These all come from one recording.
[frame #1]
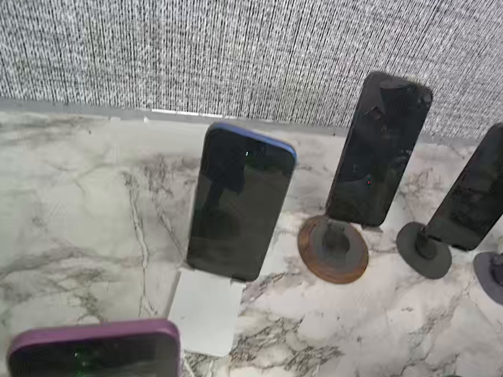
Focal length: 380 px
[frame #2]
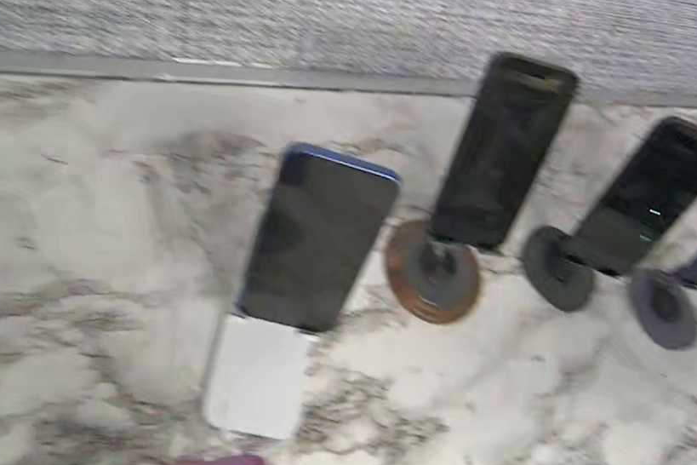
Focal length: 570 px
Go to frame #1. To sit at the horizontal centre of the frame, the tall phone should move left.
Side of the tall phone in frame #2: right.
